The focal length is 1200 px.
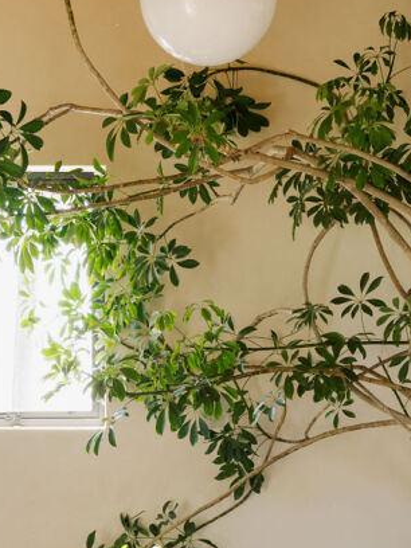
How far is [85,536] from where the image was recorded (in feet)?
12.8

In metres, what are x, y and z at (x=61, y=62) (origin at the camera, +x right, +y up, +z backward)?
(-0.48, 0.70, -4.06)

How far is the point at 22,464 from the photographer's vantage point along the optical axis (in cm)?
392

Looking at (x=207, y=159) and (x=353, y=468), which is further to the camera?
(x=353, y=468)

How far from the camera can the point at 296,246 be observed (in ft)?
13.3

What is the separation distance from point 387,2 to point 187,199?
960 millimetres

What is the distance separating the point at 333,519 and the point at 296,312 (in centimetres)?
78

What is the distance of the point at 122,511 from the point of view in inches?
154

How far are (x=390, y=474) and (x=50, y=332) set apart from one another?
1.23 meters

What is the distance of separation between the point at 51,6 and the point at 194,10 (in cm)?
197

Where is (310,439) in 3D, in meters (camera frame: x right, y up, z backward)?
(0.32, -0.50, -3.59)

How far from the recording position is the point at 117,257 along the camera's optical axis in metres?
3.81

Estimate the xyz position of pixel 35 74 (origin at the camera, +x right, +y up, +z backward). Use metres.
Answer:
(-0.57, 0.66, -4.06)

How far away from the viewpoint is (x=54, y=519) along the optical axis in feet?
12.8

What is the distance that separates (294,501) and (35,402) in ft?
3.06

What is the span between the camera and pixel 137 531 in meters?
3.76

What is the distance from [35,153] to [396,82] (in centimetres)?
122

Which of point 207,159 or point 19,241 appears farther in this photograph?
point 19,241

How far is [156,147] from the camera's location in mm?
3800

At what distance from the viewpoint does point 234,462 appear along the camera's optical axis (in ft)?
12.0
